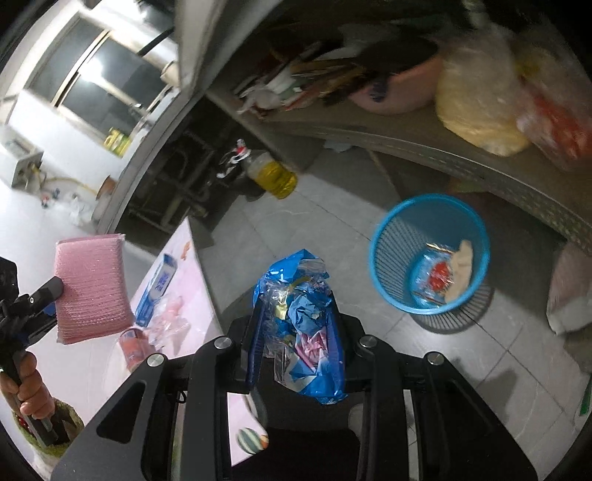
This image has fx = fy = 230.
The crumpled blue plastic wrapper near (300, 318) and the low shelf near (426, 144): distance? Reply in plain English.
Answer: From the crumpled blue plastic wrapper near (300, 318) to the low shelf near (426, 144) it is 34.8 cm.
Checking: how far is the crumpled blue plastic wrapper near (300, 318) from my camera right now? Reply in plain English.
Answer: Seen from the camera, the crumpled blue plastic wrapper near (300, 318) lies at a depth of 9.4 cm.
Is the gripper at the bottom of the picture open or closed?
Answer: Closed on a crumpled wrapper
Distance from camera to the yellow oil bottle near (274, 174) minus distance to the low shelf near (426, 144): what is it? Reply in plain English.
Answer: Seen from the camera, the yellow oil bottle near (274, 174) lies further off than the low shelf near (426, 144) by about 81.7 cm.
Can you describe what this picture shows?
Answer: A tilted view of a cluttered room with a grey tiled floor, where a black gripper is at a crumpled blue wrapper, with a mesh basket, a loaded shelf and a white table around it, and a hand holding another gripper with a pink item at the left.
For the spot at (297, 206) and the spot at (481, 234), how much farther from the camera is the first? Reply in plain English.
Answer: The extra depth of the spot at (297, 206) over the spot at (481, 234) is 77.7 cm.
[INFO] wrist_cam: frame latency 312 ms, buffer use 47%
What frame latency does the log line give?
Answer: 312 ms
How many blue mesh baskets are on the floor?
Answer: There is one blue mesh basket on the floor.
